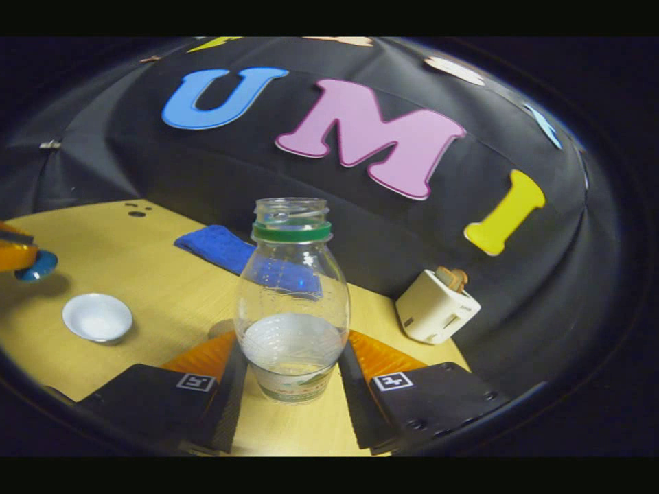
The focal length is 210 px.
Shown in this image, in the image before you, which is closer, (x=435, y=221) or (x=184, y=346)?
(x=184, y=346)

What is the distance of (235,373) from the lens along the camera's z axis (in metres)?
0.075

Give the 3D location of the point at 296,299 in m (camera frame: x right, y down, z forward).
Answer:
(-0.014, 0.026, 0.087)

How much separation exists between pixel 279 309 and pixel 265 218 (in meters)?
0.045

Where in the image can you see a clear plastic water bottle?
[291, 302]

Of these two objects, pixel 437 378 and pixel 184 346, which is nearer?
pixel 437 378

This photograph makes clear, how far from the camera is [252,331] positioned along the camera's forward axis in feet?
0.286

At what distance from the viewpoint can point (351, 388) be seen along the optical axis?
0.257ft

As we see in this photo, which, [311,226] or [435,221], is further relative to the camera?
[435,221]

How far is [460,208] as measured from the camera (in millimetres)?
427

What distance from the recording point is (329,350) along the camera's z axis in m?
0.095

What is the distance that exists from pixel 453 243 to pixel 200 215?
2.293 ft

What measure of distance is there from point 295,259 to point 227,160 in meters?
0.453

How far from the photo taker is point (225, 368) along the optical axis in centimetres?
7.3

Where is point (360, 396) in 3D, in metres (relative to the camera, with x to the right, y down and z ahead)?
(0.018, 0.072, 0.066)

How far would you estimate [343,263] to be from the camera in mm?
556

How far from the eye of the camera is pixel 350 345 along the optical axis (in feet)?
0.368

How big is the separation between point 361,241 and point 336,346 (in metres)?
0.432
